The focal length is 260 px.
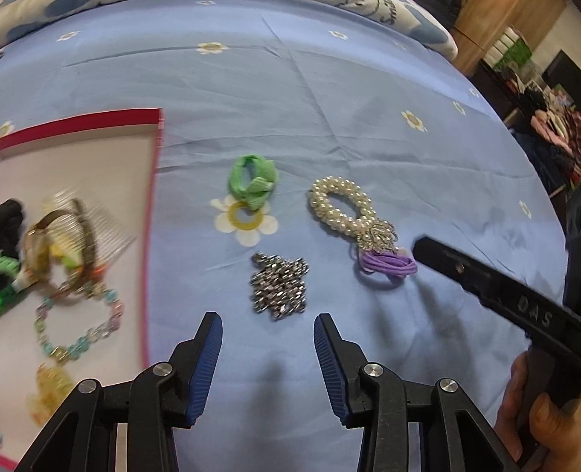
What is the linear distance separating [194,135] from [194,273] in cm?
13.3

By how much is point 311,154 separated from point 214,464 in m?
0.261

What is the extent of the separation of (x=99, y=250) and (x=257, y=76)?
27.1cm

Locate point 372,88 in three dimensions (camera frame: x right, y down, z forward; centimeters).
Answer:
(13.6, -24.0, 36.6)

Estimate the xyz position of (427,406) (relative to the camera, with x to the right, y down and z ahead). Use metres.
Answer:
(0.045, 0.053, 0.063)

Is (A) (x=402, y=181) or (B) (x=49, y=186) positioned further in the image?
(A) (x=402, y=181)

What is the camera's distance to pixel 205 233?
17.8 centimetres

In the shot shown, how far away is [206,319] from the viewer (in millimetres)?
106

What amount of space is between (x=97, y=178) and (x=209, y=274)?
0.421 ft

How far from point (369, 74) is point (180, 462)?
55.6 centimetres

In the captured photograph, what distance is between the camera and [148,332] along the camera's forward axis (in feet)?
0.440

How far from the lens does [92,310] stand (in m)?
0.127

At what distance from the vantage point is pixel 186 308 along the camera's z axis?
149 millimetres

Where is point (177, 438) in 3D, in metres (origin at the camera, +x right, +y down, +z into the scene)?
(-0.063, 0.115, 0.107)

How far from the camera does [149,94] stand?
0.754ft

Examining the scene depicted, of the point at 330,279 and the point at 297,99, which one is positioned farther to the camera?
the point at 297,99

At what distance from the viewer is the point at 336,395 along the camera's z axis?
0.248 ft

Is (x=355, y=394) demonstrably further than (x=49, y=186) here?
No

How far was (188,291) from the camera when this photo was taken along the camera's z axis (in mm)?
155

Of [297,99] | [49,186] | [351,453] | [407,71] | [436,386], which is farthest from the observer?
[407,71]

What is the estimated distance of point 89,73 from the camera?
22.4cm

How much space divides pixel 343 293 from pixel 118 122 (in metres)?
0.244

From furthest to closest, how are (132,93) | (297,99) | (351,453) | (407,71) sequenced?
(407,71)
(297,99)
(132,93)
(351,453)
